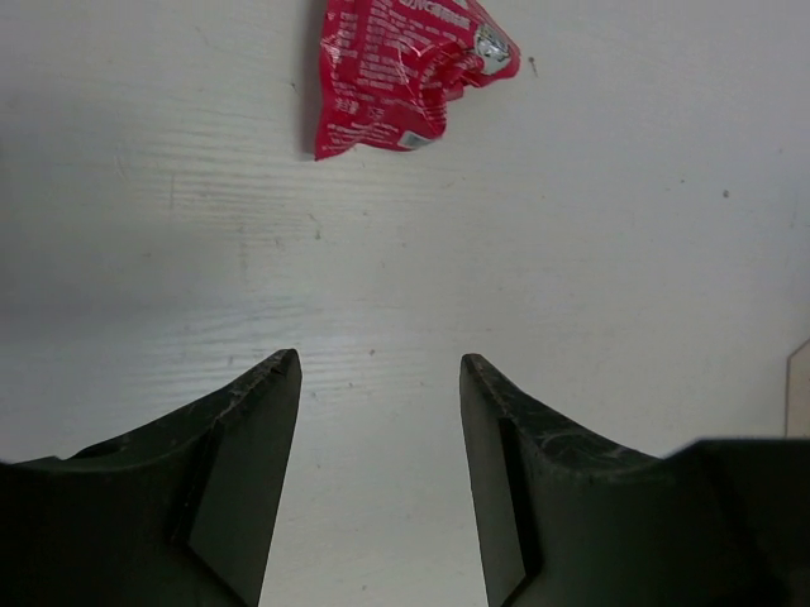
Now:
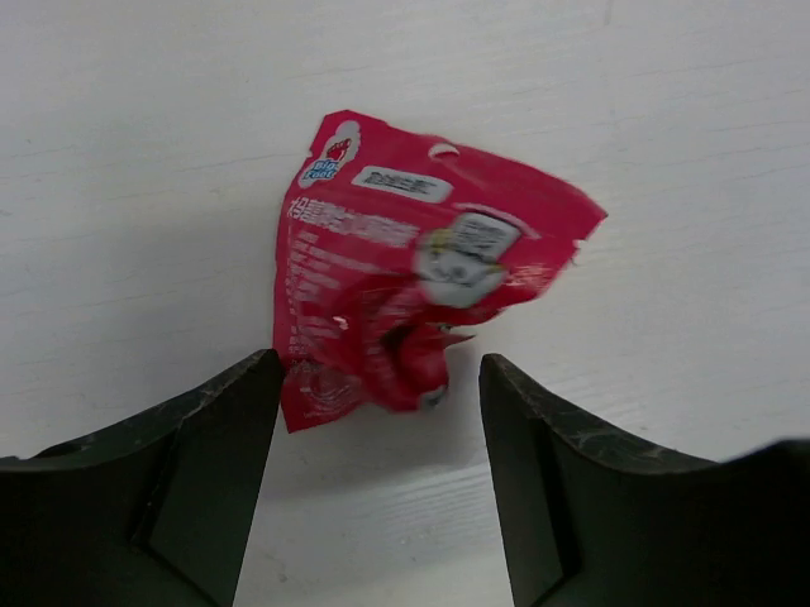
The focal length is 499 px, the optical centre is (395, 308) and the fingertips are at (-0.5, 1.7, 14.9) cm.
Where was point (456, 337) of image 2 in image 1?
[463, 91]
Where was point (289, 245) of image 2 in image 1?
out of view
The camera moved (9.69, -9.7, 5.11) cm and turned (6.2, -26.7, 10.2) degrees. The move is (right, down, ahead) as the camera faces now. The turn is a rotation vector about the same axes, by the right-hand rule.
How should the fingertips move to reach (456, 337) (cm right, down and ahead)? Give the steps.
Same point in image 1: (463, 91)
Lens distortion: small
Without the rotation = (463, 91) rotated by (-6.2, 26.7, -10.2) degrees = (682, 90)
Parallax in y = 90 − 337 = -247 px
Pixels from centre = 90 − 308 = -218 px
Depth = (focal length × move down − pixels from centre × move ahead) ÷ parallax = (499 × (-9.7) − (-218) × 5.11) ÷ (-247) = (-4840.3 − (-1113.98)) ÷ (-247) = -3726.32 ÷ (-247) = 15.1 cm
Right of the camera = (x − centre x) × depth ÷ focal length = (456 − 395) × 15.1 ÷ 499 = 1.8 cm
Down from the camera = (y − centre y) × depth ÷ focal length = (337 − 308) × 15.1 ÷ 499 = 0.9 cm
Offset = (right, down, depth) − fingertips = (1.8, 0.9, 15.1) − (-0.5, 1.7, 14.9) = (2.3, -0.8, 0.2) cm
Would the fingertips close on that exact spot? maybe
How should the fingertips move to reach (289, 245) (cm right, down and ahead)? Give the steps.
Same point in image 1: out of view, so can't triangulate
Depth by eye ≈ 13.0 cm
Right of the camera = (x − centre x) × depth ÷ focal length = (289 − 395) × 13.0 ÷ 499 = -2.8 cm
Down from the camera = (y − centre y) × depth ÷ focal length = (245 − 308) × 13.0 ÷ 499 = -1.6 cm
Offset = (right, down, depth) − fingertips = (-2.8, -1.6, 13.0) − (-0.5, 1.7, 14.9) = (-2.3, -3.3, -1.9) cm
Would the fingertips close on that exact spot? no
